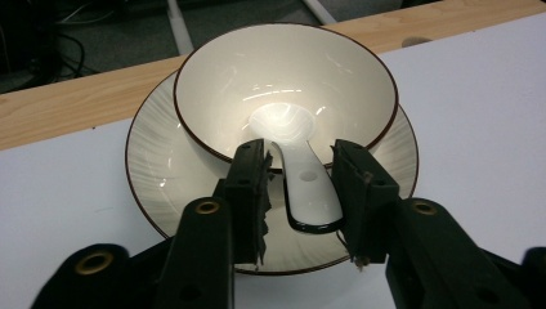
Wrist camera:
(1) Taking depth into account, what's the distance between point (522, 254) and point (101, 195)?
Solution: approx. 26.7 cm
(2) Guess how far point (286, 117) is from the lens.
Solution: approx. 18.4 cm
(3) Can you tell how far point (327, 18) is from the camera?
Solution: approx. 143.3 cm
(4) How far does the camera sit from point (209, 210)?
Solution: approx. 7.2 cm
(5) Give me the depth of point (522, 254).
Solution: approx. 16.8 cm
